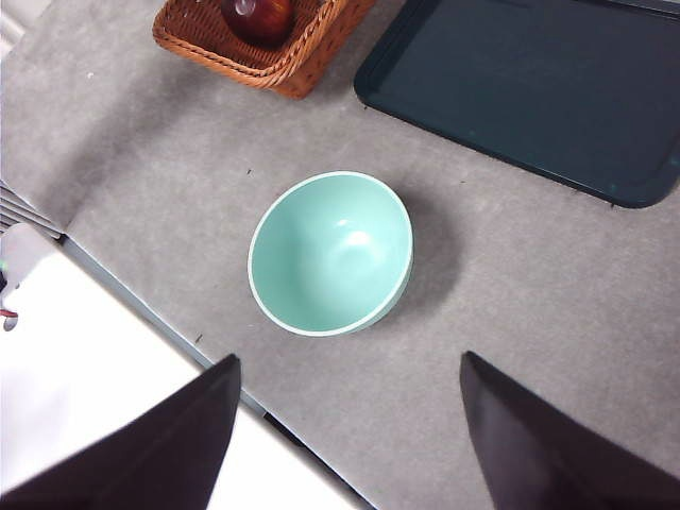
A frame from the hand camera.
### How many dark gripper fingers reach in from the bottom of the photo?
Two

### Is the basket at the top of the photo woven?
Yes

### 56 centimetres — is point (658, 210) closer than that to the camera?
yes

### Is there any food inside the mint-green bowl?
No, it's empty

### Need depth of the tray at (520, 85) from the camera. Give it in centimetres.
37.8 centimetres

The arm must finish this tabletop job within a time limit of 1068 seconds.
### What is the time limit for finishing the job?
1068 seconds

